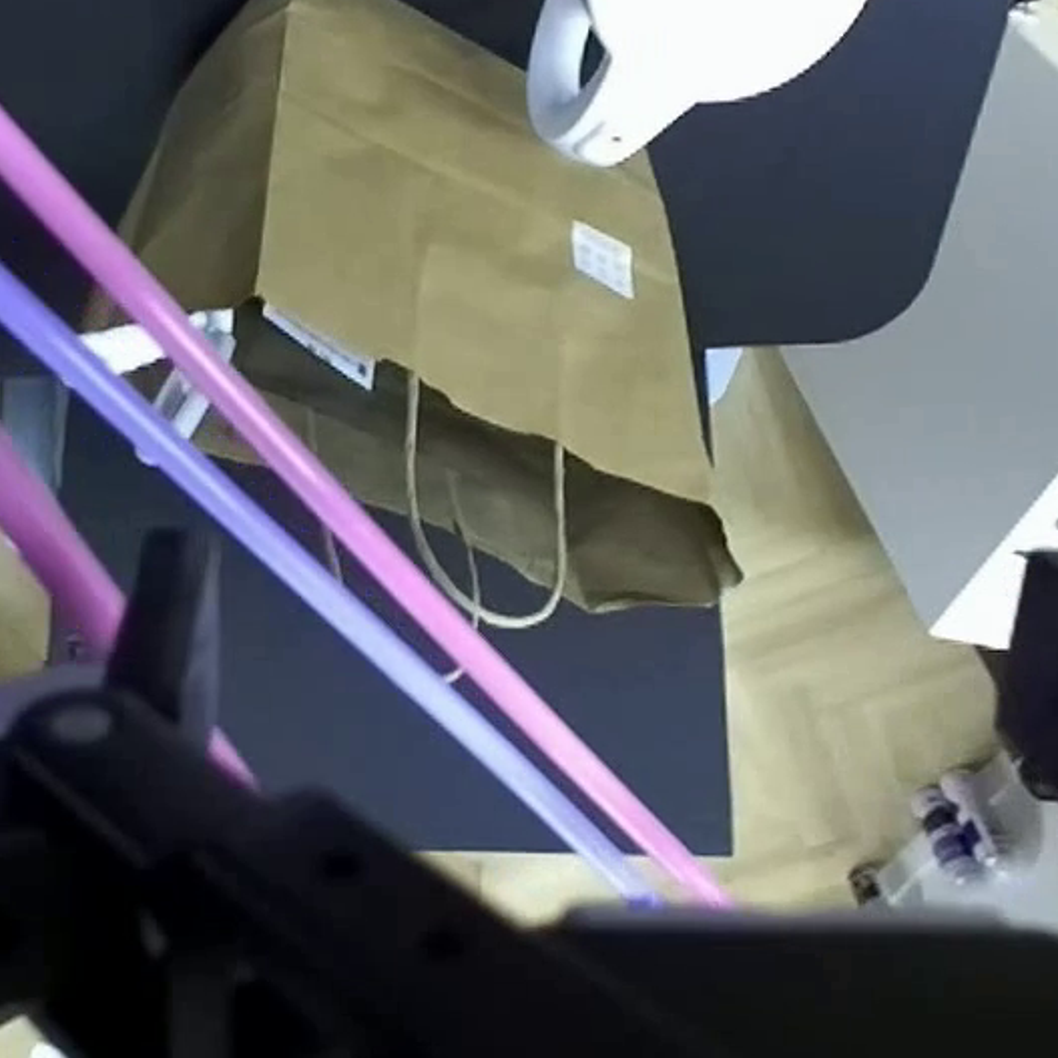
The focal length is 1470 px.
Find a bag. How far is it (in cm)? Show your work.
Position in the image: (436, 266)
Opposite edges: (219, 40), (738, 572)
Size in the image = sqrt((738 - 219)^2 + (572 - 40)^2) = 743 px
Physical size ≈ 35.9 cm
Distance from the camera = focal length * physical size / size in the image = 1470 * 35.9 / 743 = 71.0 cm
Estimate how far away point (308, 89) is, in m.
0.68
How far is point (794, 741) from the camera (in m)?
2.42
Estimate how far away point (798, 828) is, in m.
2.58
